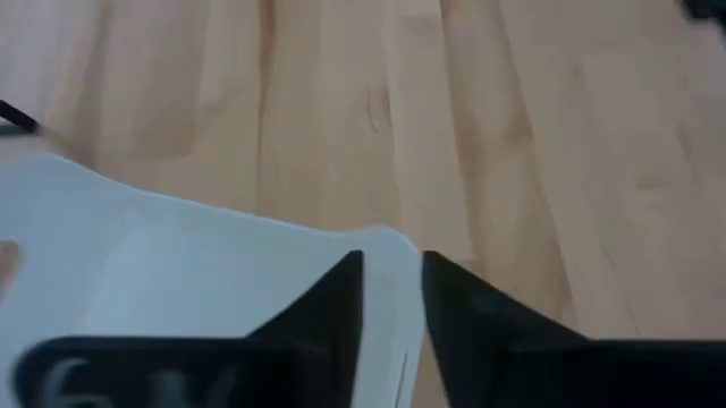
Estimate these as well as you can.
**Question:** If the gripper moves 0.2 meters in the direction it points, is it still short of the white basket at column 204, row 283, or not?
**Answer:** No.

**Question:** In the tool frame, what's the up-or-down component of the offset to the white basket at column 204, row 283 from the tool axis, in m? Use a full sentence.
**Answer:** The up/down offset of the white basket at column 204, row 283 from the tool axis, in the tool frame, is 0.062 meters down.

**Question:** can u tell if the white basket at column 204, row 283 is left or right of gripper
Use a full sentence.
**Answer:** For alignment with the white basket at column 204, row 283, the direction of travel is left.

